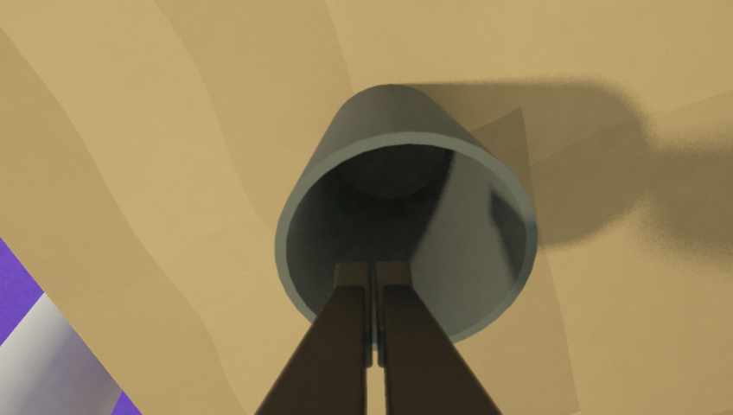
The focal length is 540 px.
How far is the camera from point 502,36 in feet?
0.631

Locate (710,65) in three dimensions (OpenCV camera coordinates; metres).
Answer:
(0.127, -0.053, 0.199)

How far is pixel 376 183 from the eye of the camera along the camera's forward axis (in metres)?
0.215

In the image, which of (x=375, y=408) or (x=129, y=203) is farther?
(x=375, y=408)

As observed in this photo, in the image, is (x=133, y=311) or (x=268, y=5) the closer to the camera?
(x=268, y=5)

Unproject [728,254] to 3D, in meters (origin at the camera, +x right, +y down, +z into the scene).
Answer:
(0.161, 0.021, 0.240)

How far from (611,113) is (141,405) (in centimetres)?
26.2

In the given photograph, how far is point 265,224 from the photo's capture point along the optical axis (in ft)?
0.747

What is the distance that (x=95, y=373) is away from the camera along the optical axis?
0.372 m

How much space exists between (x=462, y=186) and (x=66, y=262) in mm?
174

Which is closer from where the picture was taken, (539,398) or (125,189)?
(125,189)

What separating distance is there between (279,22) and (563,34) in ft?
0.331

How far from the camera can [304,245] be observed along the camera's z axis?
0.161 meters

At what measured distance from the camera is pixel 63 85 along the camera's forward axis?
0.198 m

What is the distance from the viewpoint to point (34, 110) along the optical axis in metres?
0.202

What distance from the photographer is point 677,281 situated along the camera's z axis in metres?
0.247

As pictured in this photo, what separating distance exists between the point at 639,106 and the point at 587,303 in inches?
3.73
